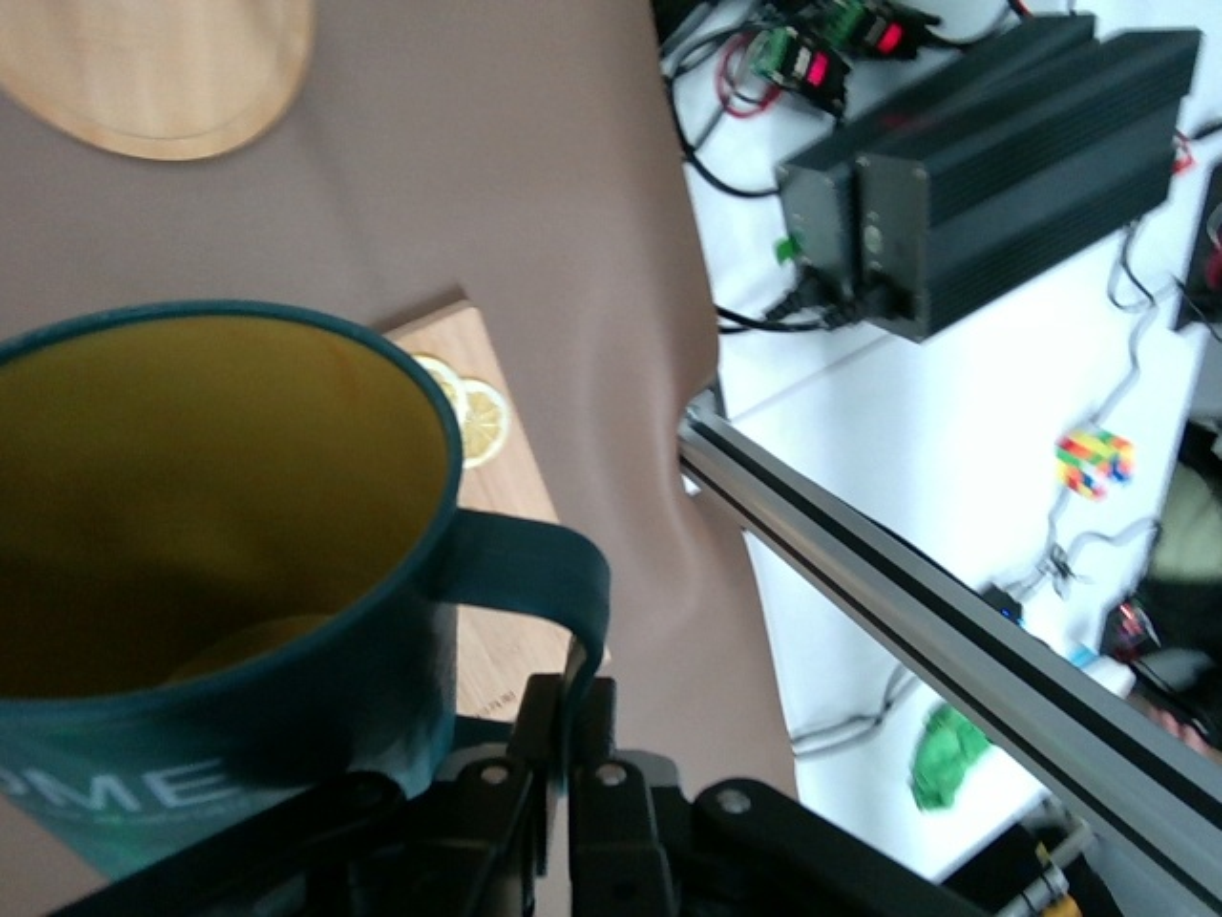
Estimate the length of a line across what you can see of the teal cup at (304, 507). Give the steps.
Real size ≈ 8.4 cm
Edges: (304, 310), (304, 786)
Size in the image = 786 − 310 = 476 px
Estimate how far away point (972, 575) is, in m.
0.908
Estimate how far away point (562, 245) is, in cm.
45.0
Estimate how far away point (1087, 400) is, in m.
0.848
